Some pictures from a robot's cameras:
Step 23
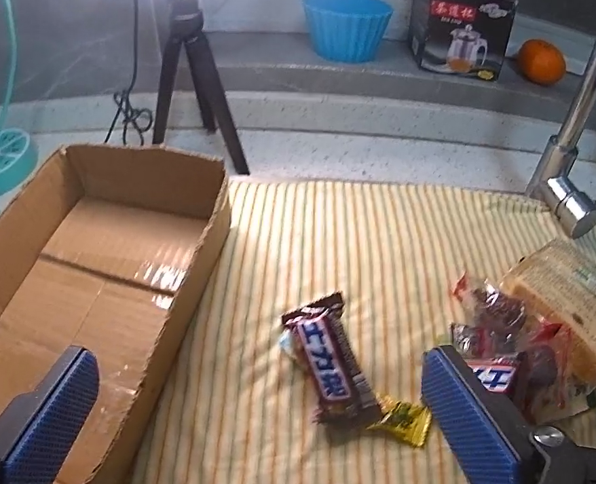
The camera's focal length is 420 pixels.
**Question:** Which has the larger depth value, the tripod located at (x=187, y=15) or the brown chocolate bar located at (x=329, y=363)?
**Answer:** The tripod

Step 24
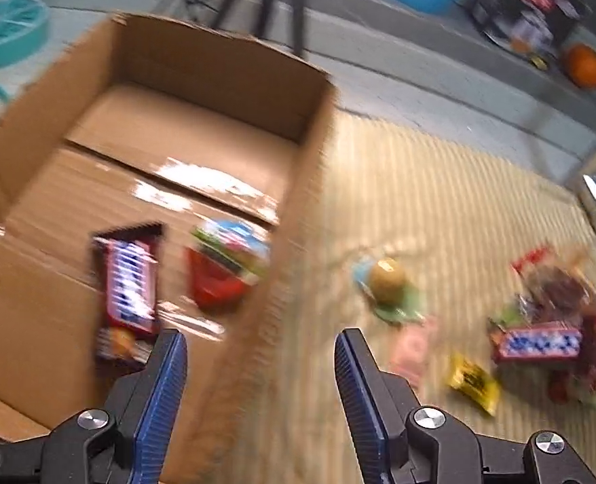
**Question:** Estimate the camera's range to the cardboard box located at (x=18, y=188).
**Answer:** Roughly 8 inches

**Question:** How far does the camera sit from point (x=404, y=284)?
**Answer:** Roughly 10 inches

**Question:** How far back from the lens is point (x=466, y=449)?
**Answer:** Roughly 3 inches

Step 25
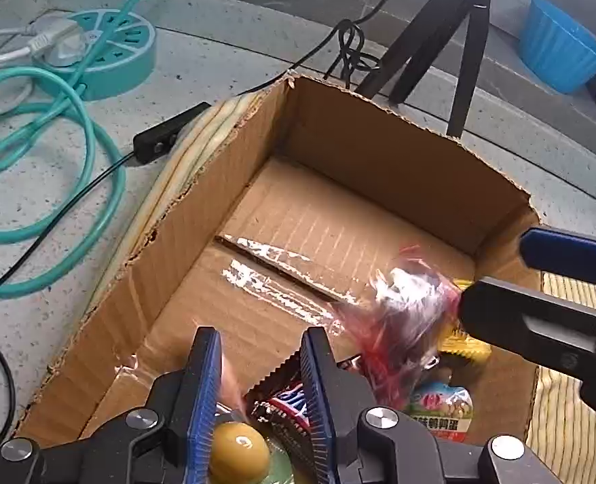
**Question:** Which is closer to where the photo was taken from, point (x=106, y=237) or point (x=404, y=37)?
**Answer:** Point (x=106, y=237)

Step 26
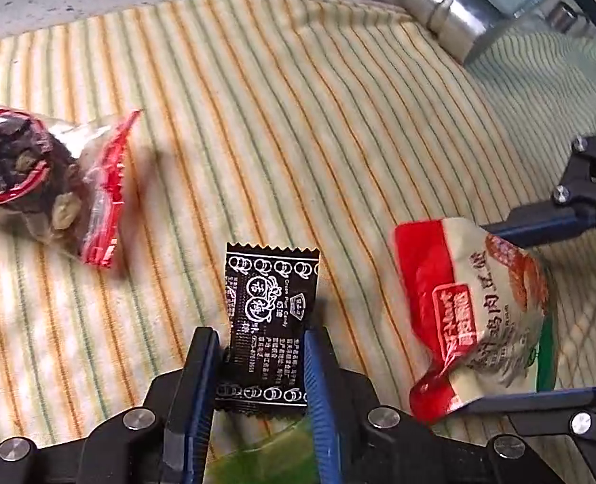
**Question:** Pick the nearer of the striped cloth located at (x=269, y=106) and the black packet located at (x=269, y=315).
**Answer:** The black packet

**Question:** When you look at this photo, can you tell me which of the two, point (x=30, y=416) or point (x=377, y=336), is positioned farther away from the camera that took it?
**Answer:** Point (x=377, y=336)

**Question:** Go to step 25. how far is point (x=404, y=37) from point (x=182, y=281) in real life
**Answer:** Roughly 9 inches

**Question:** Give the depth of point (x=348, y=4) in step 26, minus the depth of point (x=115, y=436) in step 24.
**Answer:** 6 inches

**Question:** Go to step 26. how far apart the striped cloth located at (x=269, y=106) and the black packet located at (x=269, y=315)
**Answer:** Roughly 4 inches

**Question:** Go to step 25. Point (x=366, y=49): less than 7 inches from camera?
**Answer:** No

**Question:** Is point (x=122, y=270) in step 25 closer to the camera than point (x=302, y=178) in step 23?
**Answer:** Yes

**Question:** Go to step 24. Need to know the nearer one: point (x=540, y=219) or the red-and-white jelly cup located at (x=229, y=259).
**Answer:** The red-and-white jelly cup located at (x=229, y=259)

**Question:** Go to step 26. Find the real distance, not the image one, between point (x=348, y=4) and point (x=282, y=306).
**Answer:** Roughly 7 inches

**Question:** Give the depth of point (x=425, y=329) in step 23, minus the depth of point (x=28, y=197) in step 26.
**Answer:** 8 inches

